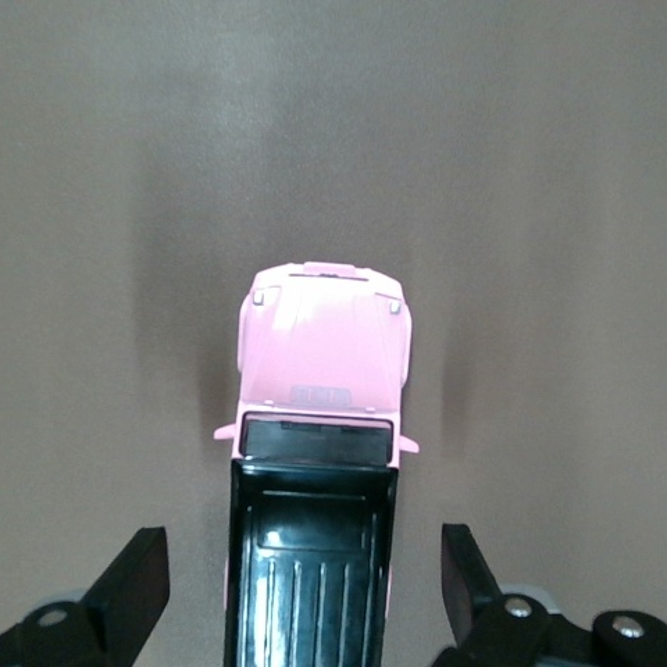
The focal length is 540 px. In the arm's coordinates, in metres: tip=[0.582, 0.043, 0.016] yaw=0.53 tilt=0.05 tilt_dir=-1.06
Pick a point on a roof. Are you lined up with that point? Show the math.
Roof: pixel (307, 584)
Going straight down, the gripper lands at: (306, 543)
Offset right in the picture ≈ 0.002 m
Offset up in the picture ≈ 0.000 m
Picture right, in the arm's axes = (cos(yaw), sin(yaw)) = (cos(0.53), sin(0.53)) = (0.863, 0.506)
Picture up, in the arm's axes = (-sin(yaw), cos(yaw)) = (-0.506, 0.863)
Move = offset right × picture right + offset up × picture up = 0.002 × (0.863, 0.506) + 0.000 × (-0.506, 0.863) = (0.002, 0.001) m
Goal = tip + move = (0.582, 0.043) + (0.002, 0.001) = (0.584, 0.044) m
Distance to move = √(0.002² + 0.001²) = 0.002 m
Lined up (within 0.02 m)? 0.002 < 0.02, so yes
